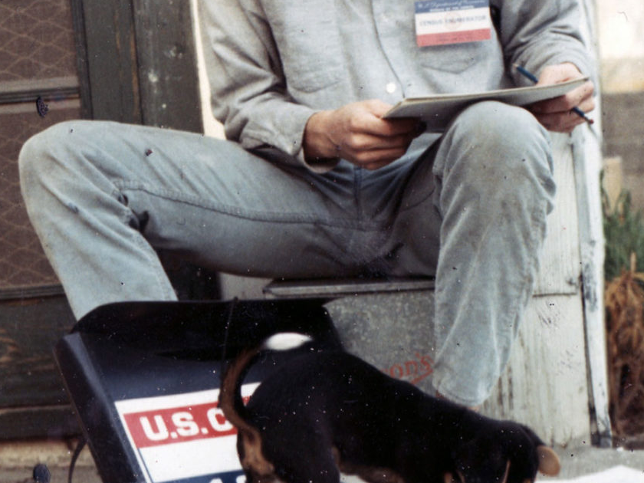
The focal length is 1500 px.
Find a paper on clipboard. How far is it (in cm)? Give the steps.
Position in the image: (459, 102)
Opposite edges: (383, 116), (586, 81)
Size in the image = √((586 − 383)² + (116 − 81)²) = 206 px
Real size ≈ 25.4 cm
Depth = focal length × real size / size in the image = 1500 × 25.4 / 206 = 185.0 cm
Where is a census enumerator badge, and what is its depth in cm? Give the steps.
Position in the image: (452, 20)
Opposite edges: (415, 26), (491, 15)
Size in the image = √((491 − 415)² + (26 − 15)²) = 77 px
Real size ≈ 10.0 cm
Depth = focal length × real size / size in the image = 1500 × 10.0 / 77 = 194.8 cm
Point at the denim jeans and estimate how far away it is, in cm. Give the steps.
Position in the image: (305, 222)
Opposite edges: (24, 195), (540, 241)
Size in the image = √((540 − 24)² + (241 − 195)²) = 518 px
Real size ≈ 68.4 cm
Depth = focal length × real size / size in the image = 1500 × 68.4 / 518 = 198.1 cm
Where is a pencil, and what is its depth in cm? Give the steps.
Position in the image: (537, 81)
Opposite edges: (516, 66), (594, 123)
Size in the image = √((594 − 516)² + (123 − 66)²) = 97 px
Real size ≈ 12.9 cm
Depth = focal length × real size / size in the image = 1500 × 12.9 / 97 = 199.5 cm
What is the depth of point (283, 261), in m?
2.100
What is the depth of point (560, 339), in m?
2.546
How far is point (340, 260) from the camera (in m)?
2.107
